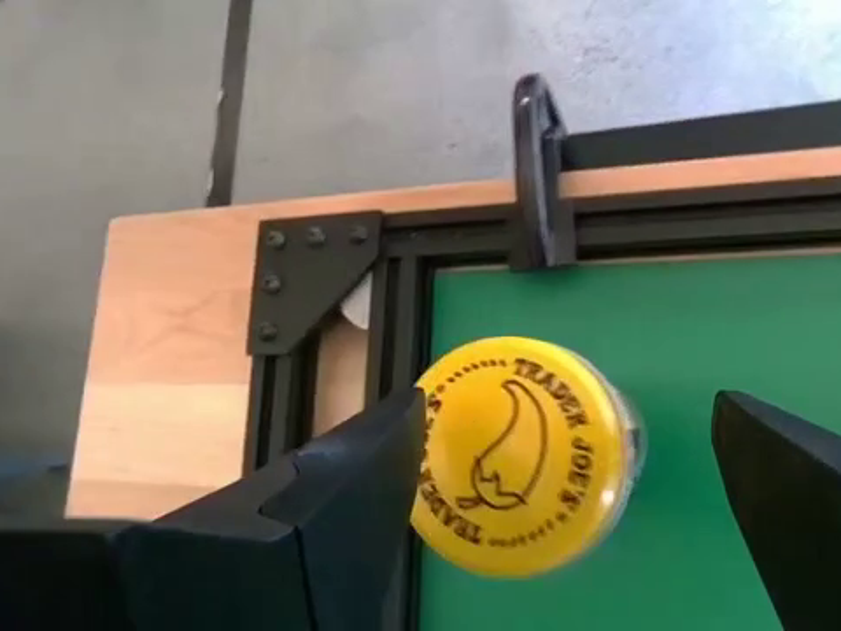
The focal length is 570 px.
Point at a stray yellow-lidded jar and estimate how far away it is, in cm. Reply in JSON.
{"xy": [515, 458], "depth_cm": 11.3}
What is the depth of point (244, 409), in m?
0.262
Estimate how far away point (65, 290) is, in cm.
148.2
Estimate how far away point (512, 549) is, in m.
0.110
